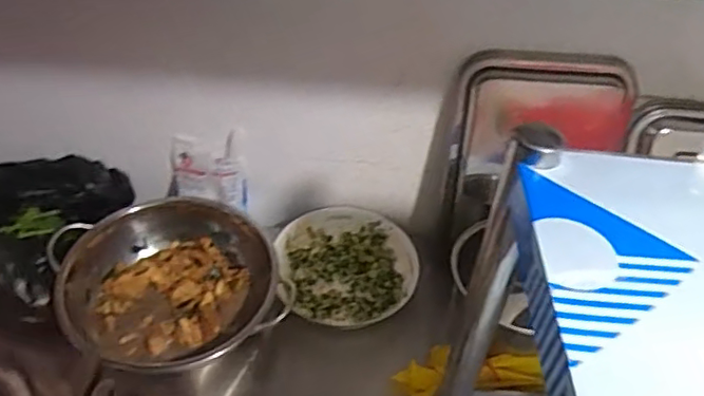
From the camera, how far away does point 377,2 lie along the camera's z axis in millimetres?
675

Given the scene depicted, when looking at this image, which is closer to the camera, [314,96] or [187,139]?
[314,96]

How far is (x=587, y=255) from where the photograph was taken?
0.42 metres

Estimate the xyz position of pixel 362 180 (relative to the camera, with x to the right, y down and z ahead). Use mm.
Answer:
(15, -26, 915)

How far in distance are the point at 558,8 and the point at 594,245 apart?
0.38m

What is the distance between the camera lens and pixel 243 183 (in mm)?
921

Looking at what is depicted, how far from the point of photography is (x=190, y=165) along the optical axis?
0.91 meters

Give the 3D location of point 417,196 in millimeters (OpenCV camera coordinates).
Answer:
(95, -2, 927)

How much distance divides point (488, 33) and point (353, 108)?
194 mm

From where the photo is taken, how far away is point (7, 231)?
844 mm

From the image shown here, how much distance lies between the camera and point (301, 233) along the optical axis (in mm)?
941

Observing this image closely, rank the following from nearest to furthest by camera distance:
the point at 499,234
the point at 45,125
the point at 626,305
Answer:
the point at 626,305
the point at 499,234
the point at 45,125

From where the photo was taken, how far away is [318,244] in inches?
36.78

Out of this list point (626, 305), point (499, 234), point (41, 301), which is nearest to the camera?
point (626, 305)

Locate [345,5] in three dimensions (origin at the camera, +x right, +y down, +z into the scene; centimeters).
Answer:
(-0.7, -20.6, 67.9)

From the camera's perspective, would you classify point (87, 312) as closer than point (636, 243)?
No

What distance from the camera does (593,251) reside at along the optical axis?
417 mm

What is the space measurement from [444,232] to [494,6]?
0.37 meters

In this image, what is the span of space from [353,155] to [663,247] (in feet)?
1.69

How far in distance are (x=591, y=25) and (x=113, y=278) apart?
2.291 feet

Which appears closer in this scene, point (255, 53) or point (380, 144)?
point (255, 53)

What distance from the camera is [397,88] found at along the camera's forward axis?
797 millimetres

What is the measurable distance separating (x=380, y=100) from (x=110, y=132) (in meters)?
0.39
